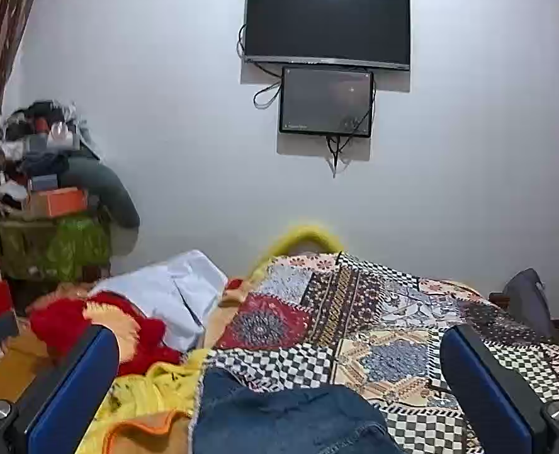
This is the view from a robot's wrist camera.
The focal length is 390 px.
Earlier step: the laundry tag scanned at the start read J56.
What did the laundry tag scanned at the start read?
It read J56.
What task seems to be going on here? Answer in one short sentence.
It looks like cloth items on a bed are being handled or tidied, possibly the denim piece in front.
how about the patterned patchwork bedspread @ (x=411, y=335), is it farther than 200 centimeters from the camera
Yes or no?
No.
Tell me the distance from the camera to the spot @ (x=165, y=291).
107 centimeters.
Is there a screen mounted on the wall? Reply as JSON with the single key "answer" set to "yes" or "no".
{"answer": "yes"}
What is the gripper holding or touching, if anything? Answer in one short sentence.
The gripper's jaws are open and don't appear to be holding anything.
